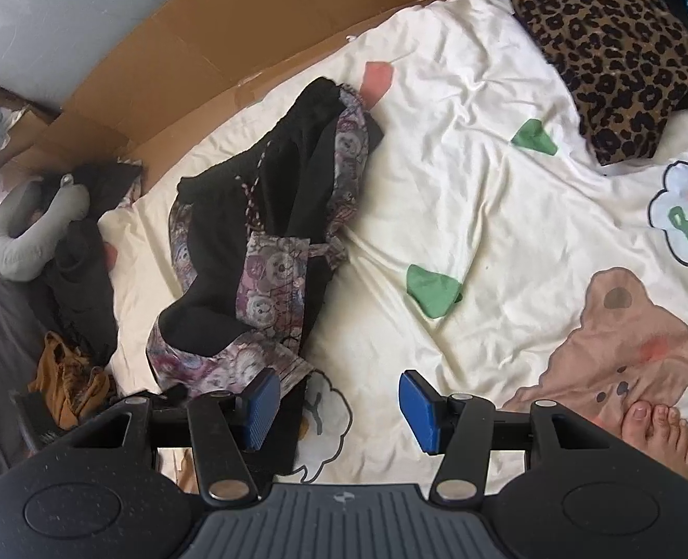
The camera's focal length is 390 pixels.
Input: Can you tell if the mustard cloth near [64, 381] is closer to the camera than point [541, 108]? Yes or no?
Output: No.
Input: From the camera's point of view, how much farther is point [329, 2] than point [636, 284] in millimeters? Tell me briefly.
Output: 176 mm, approximately.
Input: Point [235, 348] — depth in millimeters? Tell me briefly.
Output: Somewhere near 391 mm.
Input: From this vantage point, how far off is point [300, 63] in millimeters? Tell me briefly.
Output: 577 mm from the camera.
Input: nearer the camera? point [373, 434] or point [344, 56]
Tell me briefly.
Output: The nearer one is point [373, 434].
